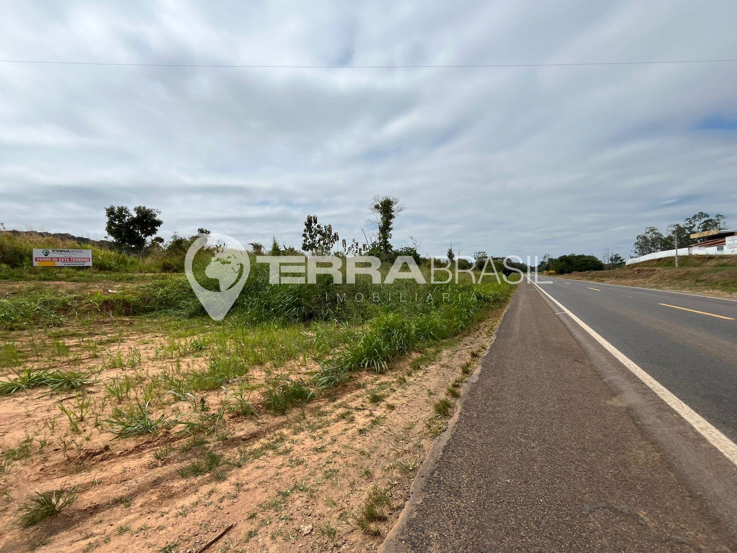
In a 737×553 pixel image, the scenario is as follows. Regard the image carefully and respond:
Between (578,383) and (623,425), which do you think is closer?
(623,425)

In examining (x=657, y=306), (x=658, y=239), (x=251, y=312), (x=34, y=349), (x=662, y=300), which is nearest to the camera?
(x=34, y=349)

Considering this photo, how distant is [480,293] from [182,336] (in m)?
10.6

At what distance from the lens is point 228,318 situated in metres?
8.59

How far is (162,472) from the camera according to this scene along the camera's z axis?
2264mm

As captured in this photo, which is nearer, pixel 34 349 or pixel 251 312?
pixel 34 349

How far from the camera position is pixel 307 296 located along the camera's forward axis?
888 centimetres

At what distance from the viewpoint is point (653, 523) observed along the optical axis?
1.66 metres

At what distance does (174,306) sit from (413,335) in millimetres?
7526

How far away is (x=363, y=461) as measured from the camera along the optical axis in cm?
238

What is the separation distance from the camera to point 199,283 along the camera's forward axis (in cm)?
1023

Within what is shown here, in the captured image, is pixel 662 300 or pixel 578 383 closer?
pixel 578 383

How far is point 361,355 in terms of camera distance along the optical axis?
15.9 feet

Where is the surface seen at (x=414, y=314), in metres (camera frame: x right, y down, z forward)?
(1.22, 0.99, 8.37)

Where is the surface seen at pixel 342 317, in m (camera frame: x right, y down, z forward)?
(-0.68, 1.08, 8.28)

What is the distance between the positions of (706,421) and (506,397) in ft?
5.07

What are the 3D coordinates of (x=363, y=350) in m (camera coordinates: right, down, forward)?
(-0.08, 1.15, 4.91)

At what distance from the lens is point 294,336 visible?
604 cm

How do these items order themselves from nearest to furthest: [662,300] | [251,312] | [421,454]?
1. [421,454]
2. [251,312]
3. [662,300]

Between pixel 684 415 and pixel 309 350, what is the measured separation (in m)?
4.58

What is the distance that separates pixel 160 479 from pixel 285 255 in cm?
977

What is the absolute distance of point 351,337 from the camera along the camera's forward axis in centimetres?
570

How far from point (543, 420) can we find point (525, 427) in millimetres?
240
